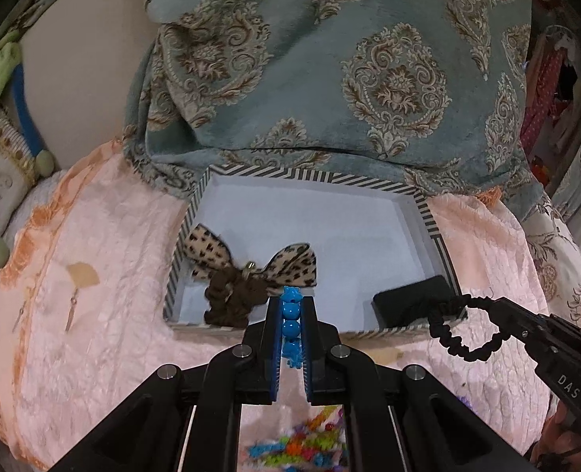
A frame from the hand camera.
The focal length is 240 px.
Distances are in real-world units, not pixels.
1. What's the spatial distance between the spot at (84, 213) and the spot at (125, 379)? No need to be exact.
27 cm
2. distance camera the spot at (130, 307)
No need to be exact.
20 cm
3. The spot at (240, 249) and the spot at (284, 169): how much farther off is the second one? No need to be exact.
5 cm
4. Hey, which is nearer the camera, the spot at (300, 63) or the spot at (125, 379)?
the spot at (125, 379)
